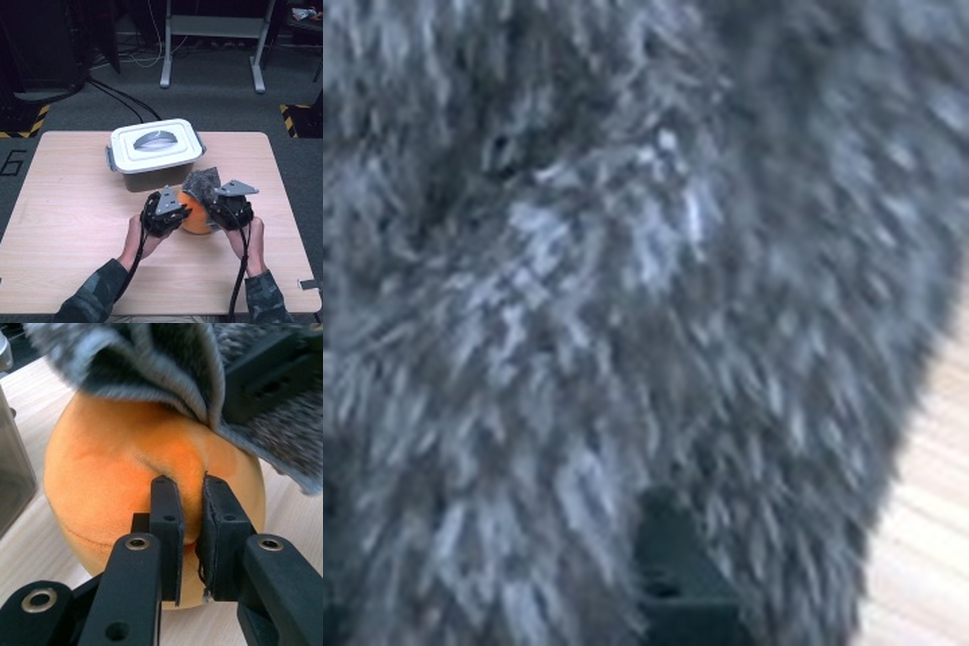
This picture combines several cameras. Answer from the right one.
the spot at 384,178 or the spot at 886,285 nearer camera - the spot at 384,178
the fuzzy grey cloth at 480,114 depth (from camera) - 91 millimeters
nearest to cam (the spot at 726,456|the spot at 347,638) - the spot at 347,638
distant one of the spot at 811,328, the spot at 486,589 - the spot at 811,328
